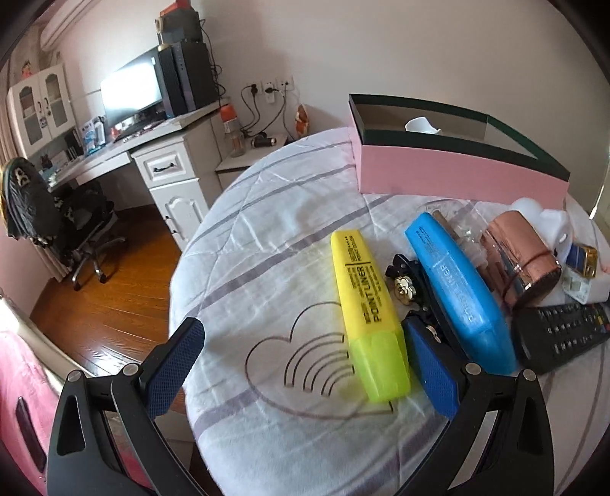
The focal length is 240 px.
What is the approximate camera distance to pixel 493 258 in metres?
0.108

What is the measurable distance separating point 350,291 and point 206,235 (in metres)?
0.124

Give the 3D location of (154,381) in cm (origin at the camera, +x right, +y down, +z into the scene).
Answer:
(-5.1, 4.5, 6.1)

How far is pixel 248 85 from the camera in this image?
102.9 cm

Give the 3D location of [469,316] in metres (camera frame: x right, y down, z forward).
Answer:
(0.081, 0.031, 0.087)

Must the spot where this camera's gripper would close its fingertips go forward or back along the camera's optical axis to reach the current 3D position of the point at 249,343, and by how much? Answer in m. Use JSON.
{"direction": "back", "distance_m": 0.021}

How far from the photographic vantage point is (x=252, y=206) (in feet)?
0.643

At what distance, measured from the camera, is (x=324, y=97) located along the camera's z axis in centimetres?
106.2

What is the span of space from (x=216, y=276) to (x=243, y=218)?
0.059m

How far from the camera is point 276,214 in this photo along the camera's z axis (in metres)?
0.182

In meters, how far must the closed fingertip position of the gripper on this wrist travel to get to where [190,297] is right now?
0.070

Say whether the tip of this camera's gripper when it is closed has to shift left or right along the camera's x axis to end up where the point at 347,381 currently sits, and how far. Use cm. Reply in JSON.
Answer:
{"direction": "right", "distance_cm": 2.1}

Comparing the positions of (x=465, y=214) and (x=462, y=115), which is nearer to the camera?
(x=465, y=214)

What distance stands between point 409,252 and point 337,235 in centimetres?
4.9

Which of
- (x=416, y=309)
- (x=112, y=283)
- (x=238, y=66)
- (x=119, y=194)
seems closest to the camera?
(x=416, y=309)

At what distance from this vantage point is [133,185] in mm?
1548

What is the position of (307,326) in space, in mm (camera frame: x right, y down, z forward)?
(4, 38, 113)

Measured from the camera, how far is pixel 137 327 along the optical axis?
3.052 ft

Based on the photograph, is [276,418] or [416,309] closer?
[276,418]

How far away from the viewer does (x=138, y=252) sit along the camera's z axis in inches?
52.90

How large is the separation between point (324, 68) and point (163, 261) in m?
1.416

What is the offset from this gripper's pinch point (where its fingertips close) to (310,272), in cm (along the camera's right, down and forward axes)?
(0.7, -2.2, 0.7)

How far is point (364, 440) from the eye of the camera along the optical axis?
0.070 metres

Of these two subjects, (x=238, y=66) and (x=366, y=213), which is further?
(x=238, y=66)

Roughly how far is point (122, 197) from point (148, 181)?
1.197 meters

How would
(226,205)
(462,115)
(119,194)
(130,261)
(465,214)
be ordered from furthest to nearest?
(119,194), (130,261), (462,115), (226,205), (465,214)

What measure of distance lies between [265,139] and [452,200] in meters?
1.089
